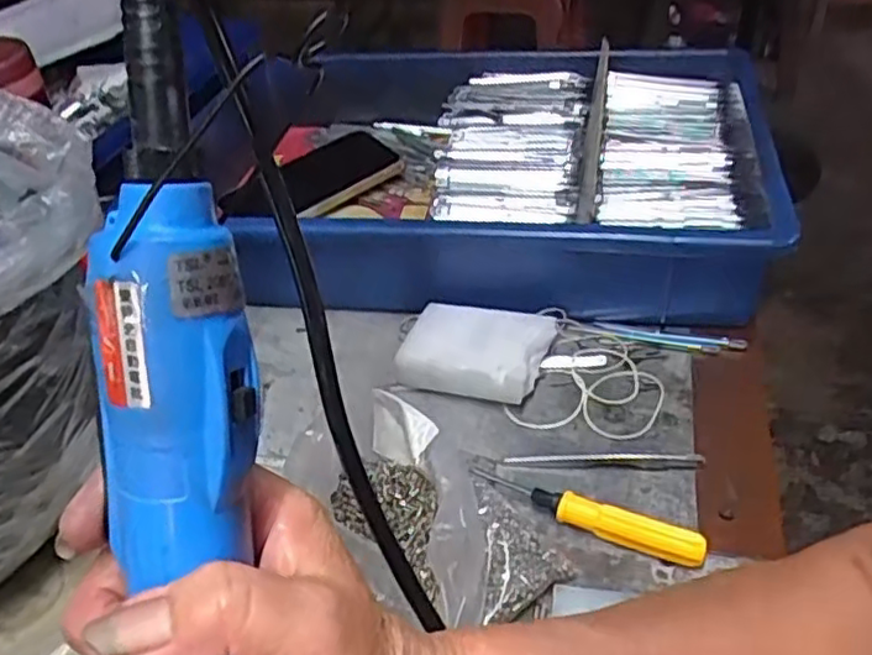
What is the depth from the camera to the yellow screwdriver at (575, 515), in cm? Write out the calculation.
Edge pixels: (472, 471), (707, 548)
Physical size across the line of sight ~ 12.0 cm
Size in pixels = sqrt((707 - 472)**2 + (548 - 471)**2) = 247 px
Focal length ~ 760 px
Depth = focal length * physical size / size in pixels = 760 * 12.0 / 247 = 36.9 cm
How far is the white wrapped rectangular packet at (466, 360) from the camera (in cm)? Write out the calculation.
Edge pixels: (404, 339), (541, 363)
Physical size across the line of sight ~ 8.6 cm
Size in pixels = sqrt((541 - 404)**2 + (363 - 339)**2) = 139 px
Depth = focal length * physical size / size in pixels = 760 * 8.6 / 139 = 47.0 cm
